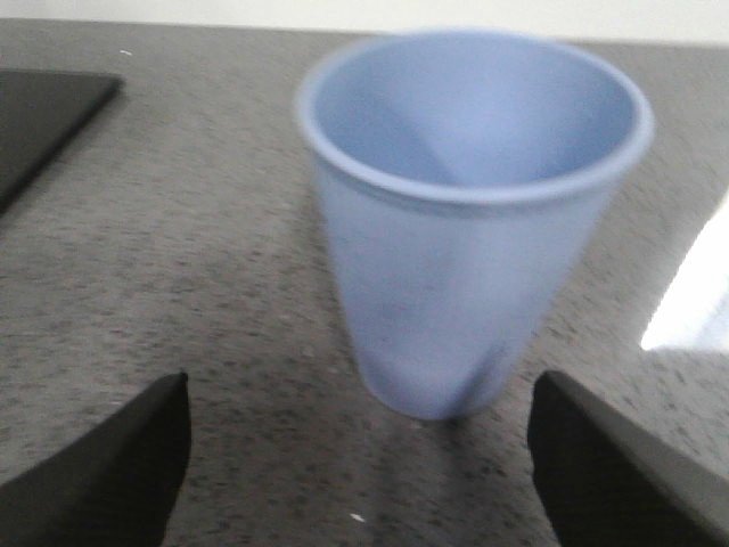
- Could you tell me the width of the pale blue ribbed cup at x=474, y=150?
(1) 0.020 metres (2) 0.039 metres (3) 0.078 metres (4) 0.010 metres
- (3) 0.078 metres
